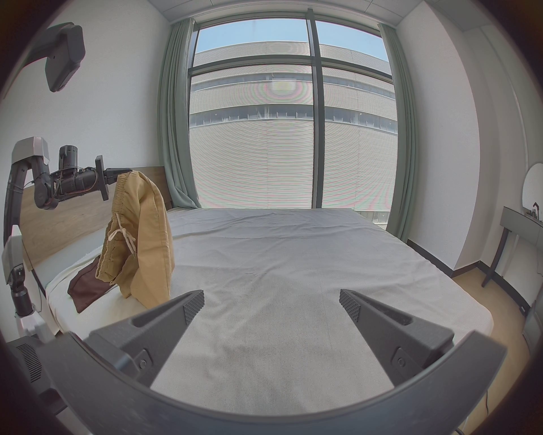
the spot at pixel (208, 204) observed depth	155 cm.
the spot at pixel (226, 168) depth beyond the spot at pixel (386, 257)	88 cm.
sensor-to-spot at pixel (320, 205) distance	146 cm.
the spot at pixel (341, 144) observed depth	129 cm.
